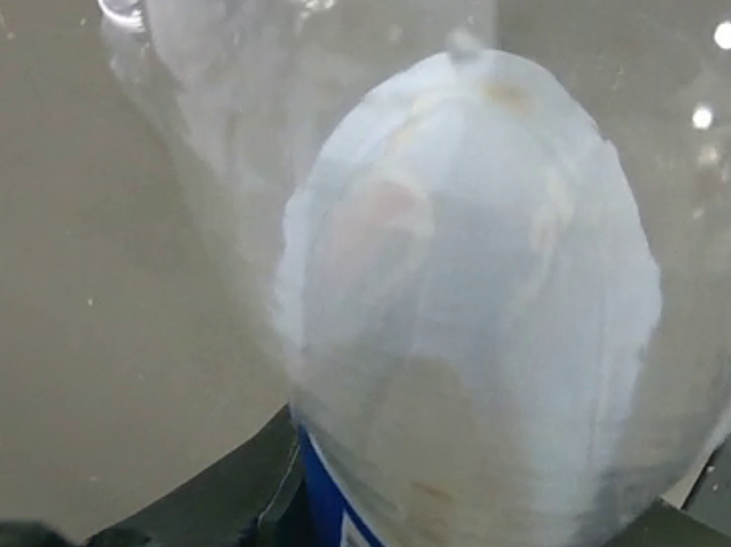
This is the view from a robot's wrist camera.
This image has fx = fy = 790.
(1) I need to know if point [19, 115] is closer than 30 in to the camera.
Solution: Yep.
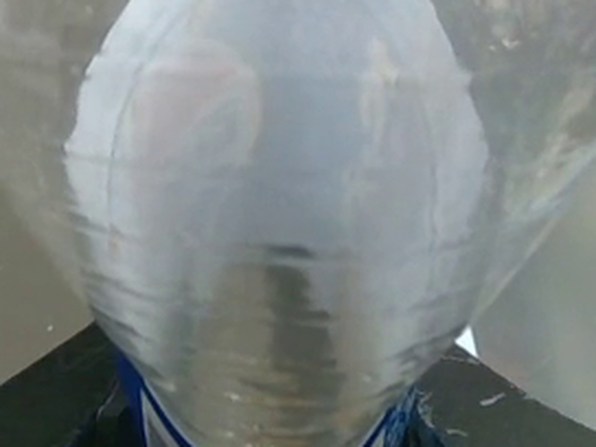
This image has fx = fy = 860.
(2) I need to know if point [7, 220] is closer than 9.7 in to the camera.
Solution: Nope.
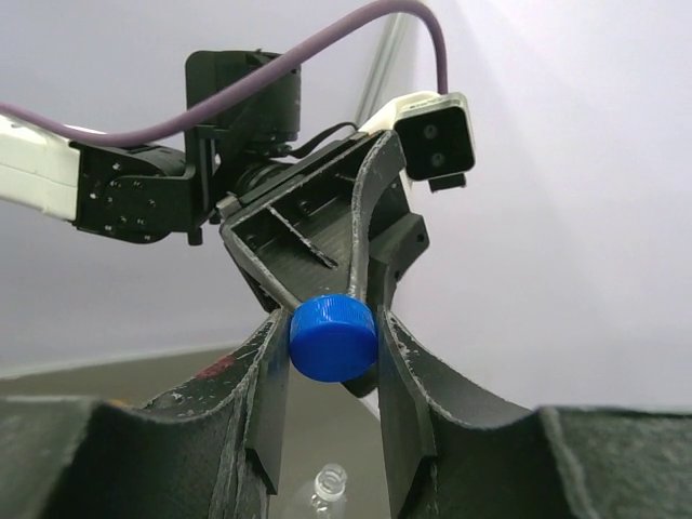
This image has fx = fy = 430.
(3) I need to know if point [483, 180] is closer than 50 in to the camera.
Solution: Yep.
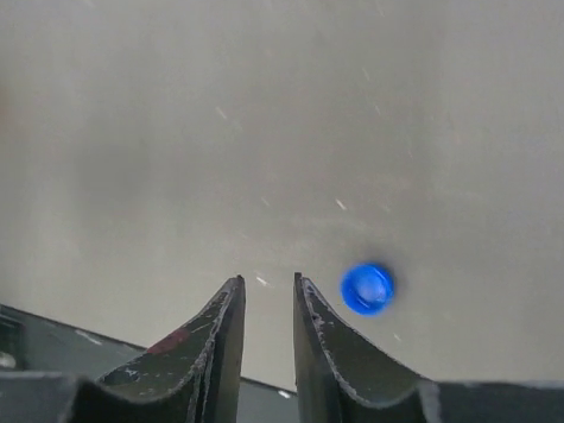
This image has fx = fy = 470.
(4) I need to know if point [546, 213] is closer than 4.1 in to the camera.
Solution: Nope.
